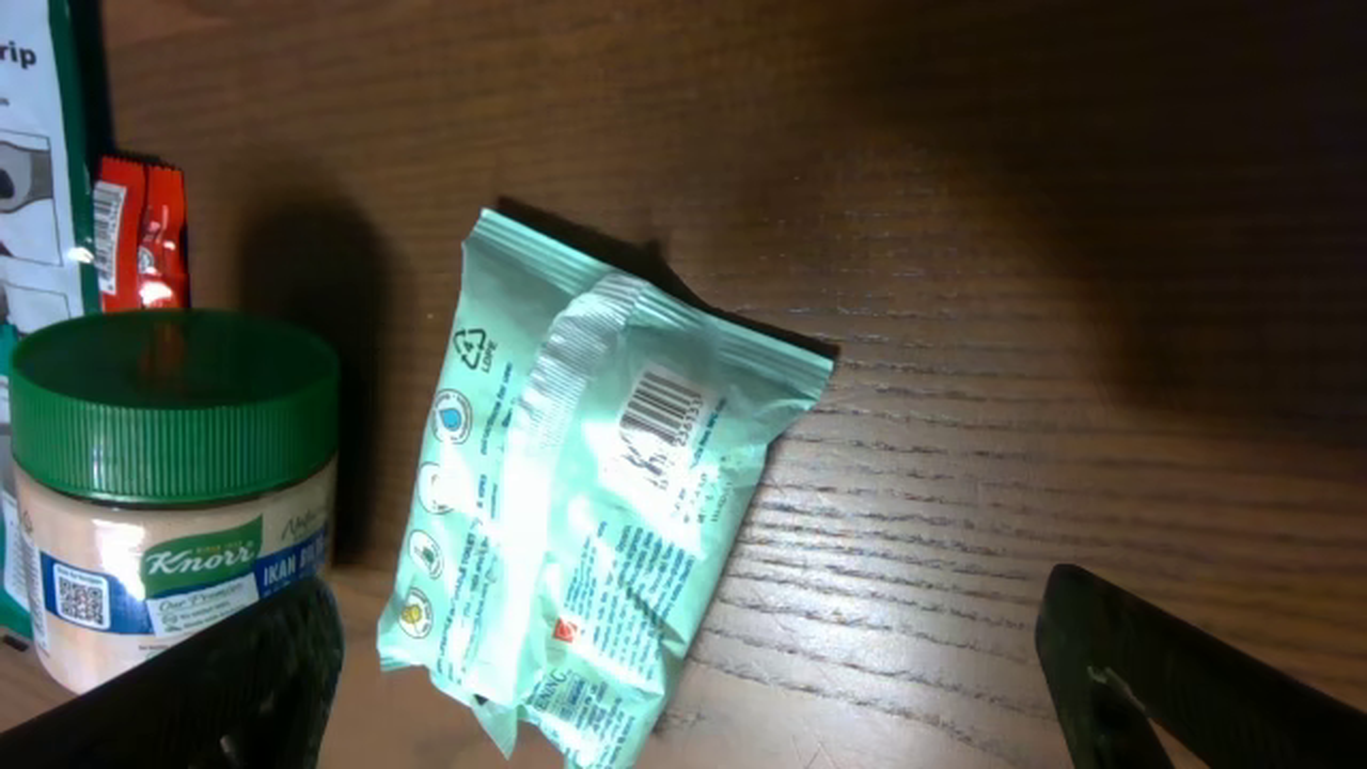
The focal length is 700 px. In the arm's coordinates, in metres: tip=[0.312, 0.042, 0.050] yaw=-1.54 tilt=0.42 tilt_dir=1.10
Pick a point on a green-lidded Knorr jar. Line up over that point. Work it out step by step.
Green-lidded Knorr jar: at (174, 404)
Spot straight below the gripper: (784, 478)
Error right in the image ≈ -0.120 m
Error up in the image ≈ 0.017 m
Image right, in the arm's axes = (cos(yaw), sin(yaw)) = (cos(-1.54), sin(-1.54)) = (0.031, -1.000)
Image up, in the arm's axes = (-sin(yaw), cos(yaw)) = (1.000, 0.031)
Move = error right × image right + error up × image up = -0.120 × (0.031, -1.000) + 0.017 × (1.000, 0.031) = (0.013, 0.121) m
New position = tip + move = (0.312, 0.042) + (0.013, 0.121) = (0.325, 0.163) m
Distance to move = √(0.013² + 0.121²) = 0.122 m
Lined up before the move (within 0.02 m)? 0.122 ≥ 0.02, so no
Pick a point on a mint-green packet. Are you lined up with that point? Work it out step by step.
Mint-green packet: at (614, 404)
Spot straight below the gripper: (784, 478)
Error right in the image ≈ -0.031 m
Error up in the image ≈ 0.018 m
Image right, in the arm's axes = (cos(yaw), sin(yaw)) = (cos(-1.54), sin(-1.54)) = (0.031, -1.000)
Image up, in the arm's axes = (-sin(yaw), cos(yaw)) = (1.000, 0.031)
Move = error right × image right + error up × image up = -0.031 × (0.031, -1.000) + 0.018 × (1.000, 0.031) = (0.017, 0.032) m
New position = tip + move = (0.312, 0.042) + (0.017, 0.032) = (0.329, 0.074) m
Distance to move = √(0.017² + 0.032²) = 0.036 m
Lined up (within 0.02 m)? 0.036 ≥ 0.02, so no
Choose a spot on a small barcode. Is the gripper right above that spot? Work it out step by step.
Small barcode: at (663, 413)
Spot straight below the gripper: (784, 478)
Error right in the image ≈ -0.021 m
Error up in the image ≈ 0.018 m
Image right, in the arm's axes = (cos(yaw), sin(yaw)) = (cos(-1.54), sin(-1.54)) = (0.031, -1.000)
Image up, in the arm's axes = (-sin(yaw), cos(yaw)) = (1.000, 0.031)
Move = error right × image right + error up × image up = -0.021 × (0.031, -1.000) + 0.018 × (1.000, 0.031) = (0.017, 0.022) m
New position = tip + move = (0.312, 0.042) + (0.017, 0.022) = (0.329, 0.064) m
Distance to move = √(0.017² + 0.022²) = 0.028 m
Lined up (within 0.02 m)? 0.028 ≥ 0.02, so no
